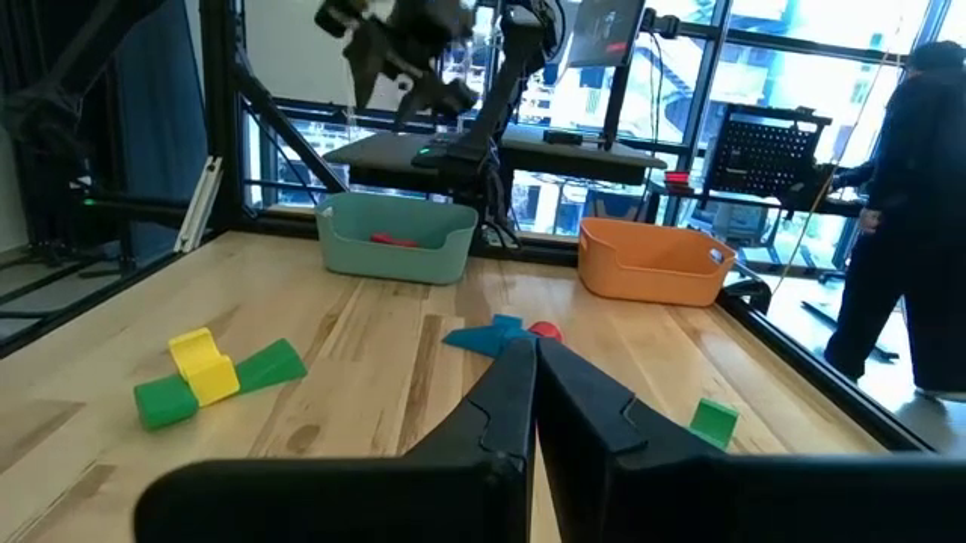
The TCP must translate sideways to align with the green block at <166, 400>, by 22.9 cm left.
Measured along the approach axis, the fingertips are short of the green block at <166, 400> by 17.9 cm.
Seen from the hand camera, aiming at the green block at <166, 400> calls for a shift down.
